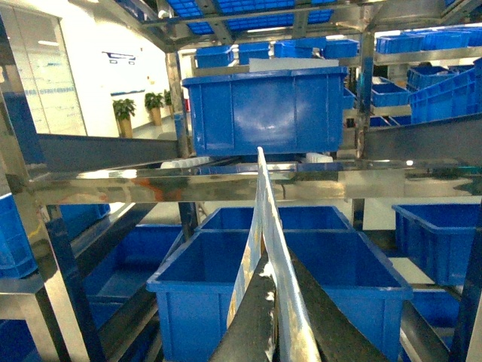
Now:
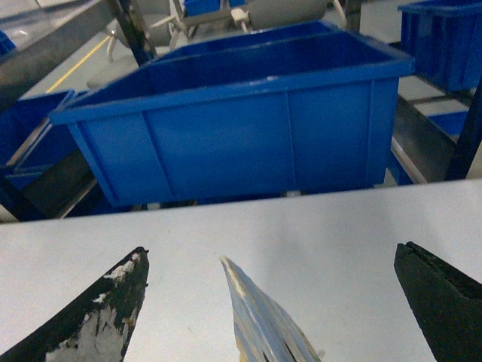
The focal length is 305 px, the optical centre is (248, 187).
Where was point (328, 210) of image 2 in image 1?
out of view
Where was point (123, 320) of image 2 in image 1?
on the gripper
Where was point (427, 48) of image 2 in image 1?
[417, 245]
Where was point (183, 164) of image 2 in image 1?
hidden
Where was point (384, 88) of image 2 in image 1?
[393, 304]
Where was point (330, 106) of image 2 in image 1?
[355, 310]
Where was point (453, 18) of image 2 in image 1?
[434, 233]
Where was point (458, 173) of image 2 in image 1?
out of view
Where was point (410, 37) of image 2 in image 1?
[403, 232]
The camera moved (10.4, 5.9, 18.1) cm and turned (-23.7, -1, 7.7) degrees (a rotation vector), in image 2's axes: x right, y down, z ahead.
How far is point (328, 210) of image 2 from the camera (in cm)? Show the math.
Match in image 1: out of view, so can't triangulate
Depth ≈ 34.5 cm
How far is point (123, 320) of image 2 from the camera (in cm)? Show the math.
Match in image 1: it moves with the camera, so can't triangulate
Depth ≈ 8.2 cm
